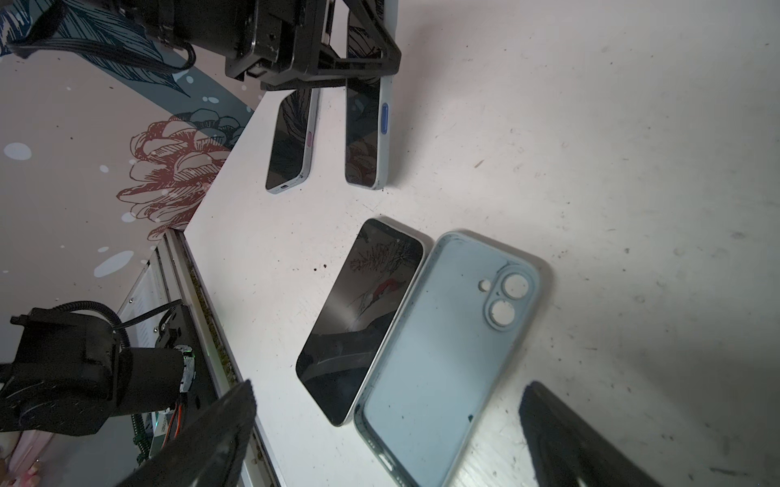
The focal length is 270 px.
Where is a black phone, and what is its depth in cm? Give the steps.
Location: (378, 272)
Opposite edges: (316, 402), (398, 229)
Size in pixels = sqrt((398 - 316)^2 + (402 - 229)^2) = 191 px
Real size: about 14.6 cm
Depth = focal length * real size / size in pixels = 270 * 14.6 / 191 = 20.6 cm
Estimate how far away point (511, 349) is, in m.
0.163
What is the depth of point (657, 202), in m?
0.149
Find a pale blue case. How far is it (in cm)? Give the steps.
Location: (421, 403)
Opposite edges: (391, 336), (492, 388)
Size in pixels = sqrt((492 - 391)^2 + (388 - 336)^2) = 114 px
Real size: about 7.4 cm
Depth = focal length * real size / size in pixels = 270 * 7.4 / 114 = 17.5 cm
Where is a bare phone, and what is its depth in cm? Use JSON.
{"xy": [296, 119], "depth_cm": 36.6}
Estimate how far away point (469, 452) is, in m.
0.160
